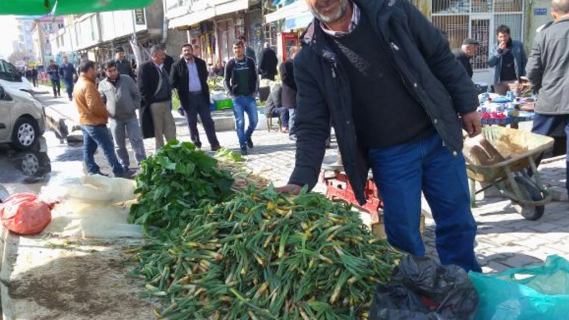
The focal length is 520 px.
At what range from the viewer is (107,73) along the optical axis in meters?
7.96

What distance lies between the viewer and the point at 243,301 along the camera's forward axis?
2430 mm

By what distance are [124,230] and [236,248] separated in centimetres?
147

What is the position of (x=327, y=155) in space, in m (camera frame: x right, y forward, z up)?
(0.74, 8.93, 0.08)

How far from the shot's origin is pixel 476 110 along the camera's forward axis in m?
3.05

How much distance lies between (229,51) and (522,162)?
2138 cm

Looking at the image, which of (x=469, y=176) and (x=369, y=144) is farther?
(x=469, y=176)

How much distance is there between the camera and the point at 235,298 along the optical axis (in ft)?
8.15

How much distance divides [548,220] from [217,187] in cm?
336

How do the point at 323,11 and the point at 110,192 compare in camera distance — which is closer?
the point at 323,11

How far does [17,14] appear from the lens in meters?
4.52

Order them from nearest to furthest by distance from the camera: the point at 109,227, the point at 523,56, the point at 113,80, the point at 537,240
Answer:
the point at 109,227 < the point at 537,240 < the point at 113,80 < the point at 523,56

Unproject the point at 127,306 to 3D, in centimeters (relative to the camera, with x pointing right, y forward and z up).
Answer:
(-82, 273, -77)

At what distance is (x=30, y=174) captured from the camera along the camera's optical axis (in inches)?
361

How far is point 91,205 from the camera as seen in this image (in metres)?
4.02

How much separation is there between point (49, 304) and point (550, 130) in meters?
4.90

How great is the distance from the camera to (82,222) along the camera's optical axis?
147 inches

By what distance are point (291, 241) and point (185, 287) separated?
0.60 metres

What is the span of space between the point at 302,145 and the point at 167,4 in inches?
1186

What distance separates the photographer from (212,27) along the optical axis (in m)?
26.9

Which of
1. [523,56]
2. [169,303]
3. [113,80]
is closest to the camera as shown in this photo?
[169,303]

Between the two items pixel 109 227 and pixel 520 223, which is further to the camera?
pixel 520 223

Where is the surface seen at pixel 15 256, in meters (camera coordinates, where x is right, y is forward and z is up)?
(-1.72, 3.34, -0.62)
